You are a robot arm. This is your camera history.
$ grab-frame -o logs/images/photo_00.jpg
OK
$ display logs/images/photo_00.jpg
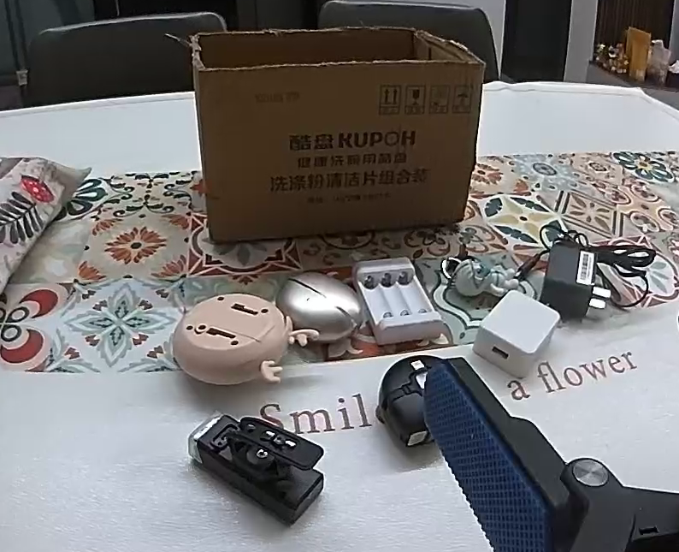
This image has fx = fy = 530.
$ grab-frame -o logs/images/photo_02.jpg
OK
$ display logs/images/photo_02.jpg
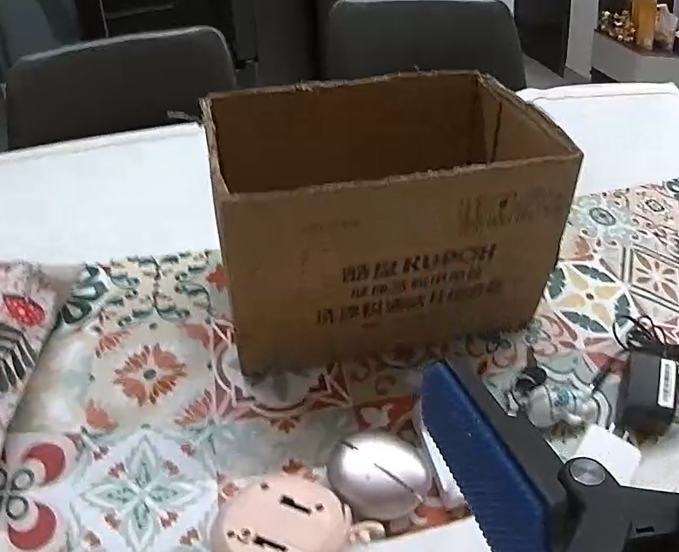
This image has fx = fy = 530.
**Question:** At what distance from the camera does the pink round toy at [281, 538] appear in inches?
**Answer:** Roughly 9.4 in from the viewpoint.

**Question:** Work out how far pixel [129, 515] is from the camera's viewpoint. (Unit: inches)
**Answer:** Looks like 10.7 in.

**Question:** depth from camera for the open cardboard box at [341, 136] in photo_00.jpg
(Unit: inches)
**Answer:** Somewhere near 15.2 in.

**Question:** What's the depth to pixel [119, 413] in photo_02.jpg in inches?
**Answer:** 12.9 in.

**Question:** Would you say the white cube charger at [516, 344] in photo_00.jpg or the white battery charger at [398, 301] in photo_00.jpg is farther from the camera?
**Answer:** Looks like the white battery charger.

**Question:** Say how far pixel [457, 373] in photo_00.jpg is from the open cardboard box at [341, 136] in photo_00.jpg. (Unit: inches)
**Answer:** About 12.0 in, straight-line.

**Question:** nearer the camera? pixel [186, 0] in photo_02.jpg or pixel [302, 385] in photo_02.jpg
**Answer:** I'd say pixel [302, 385] in photo_02.jpg.

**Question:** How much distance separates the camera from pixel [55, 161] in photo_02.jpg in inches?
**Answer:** 23.8 in or so.

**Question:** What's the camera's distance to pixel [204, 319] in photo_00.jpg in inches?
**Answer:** 12.2 in.

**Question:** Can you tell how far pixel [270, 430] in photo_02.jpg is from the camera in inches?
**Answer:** The camera is 12.9 in from pixel [270, 430] in photo_02.jpg.

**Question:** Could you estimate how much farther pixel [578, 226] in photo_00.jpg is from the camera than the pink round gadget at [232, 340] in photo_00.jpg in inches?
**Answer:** Roughly 7.6 in farther from the camera.

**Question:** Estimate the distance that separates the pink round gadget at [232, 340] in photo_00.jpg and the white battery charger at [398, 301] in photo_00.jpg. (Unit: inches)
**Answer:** Approximately 5.2 in.

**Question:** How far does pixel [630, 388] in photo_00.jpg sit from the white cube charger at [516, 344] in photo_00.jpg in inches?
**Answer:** Close to 4.0 in.

